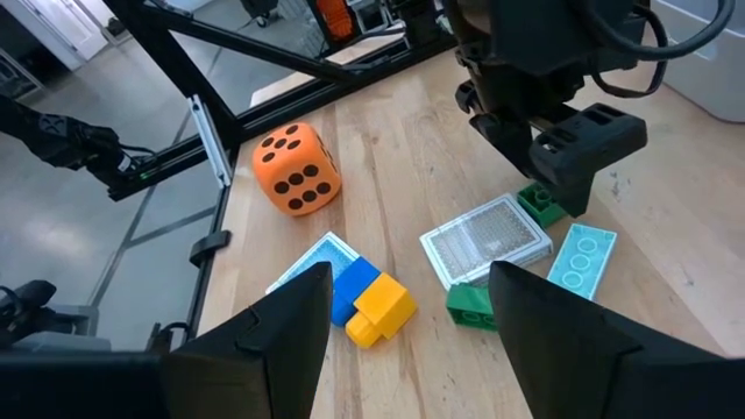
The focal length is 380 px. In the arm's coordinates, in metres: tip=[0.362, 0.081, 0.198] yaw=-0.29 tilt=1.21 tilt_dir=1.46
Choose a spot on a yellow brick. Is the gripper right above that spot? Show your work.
Yellow brick: pixel (381, 309)
Spot straight below the gripper: below the picture
Gap right in the picture ≈ -0.077 m
Gap up in the picture ≈ 0.097 m
Picture right, in the arm's axes = (cos(yaw), sin(yaw)) = (cos(-0.29), sin(-0.29)) = (0.958, -0.286)
Picture up, in the arm's axes = (-sin(yaw), cos(yaw)) = (0.286, 0.958)
Move = gap right × picture right + gap up × picture up = -0.077 × (0.958, -0.286) + 0.097 × (0.286, 0.958) = (-0.046, 0.115) m
Goal = tip + move = (0.362, 0.081) + (-0.046, 0.115) = (0.316, 0.196) m
Distance to move = √((-0.046)² + 0.115²) = 0.124 m
Lined up (within 0.02 m)? 0.124 ≥ 0.02, so no
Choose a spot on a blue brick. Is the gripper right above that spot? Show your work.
Blue brick: pixel (353, 283)
Spot straight below the gripper: below the picture
Gap right in the picture ≈ -0.103 m
Gap up in the picture ≈ 0.128 m
Picture right, in the arm's axes = (cos(yaw), sin(yaw)) = (cos(-0.29), sin(-0.29)) = (0.958, -0.286)
Picture up, in the arm's axes = (-sin(yaw), cos(yaw)) = (0.286, 0.958)
Move = gap right × picture right + gap up × picture up = -0.103 × (0.958, -0.286) + 0.128 × (0.286, 0.958) = (-0.062, 0.152) m
Goal = tip + move = (0.362, 0.081) + (-0.062, 0.152) = (0.300, 0.233) m
Distance to move = √((-0.062)² + 0.152²) = 0.164 m
Lined up (within 0.02 m)? 0.164 ≥ 0.02, so no
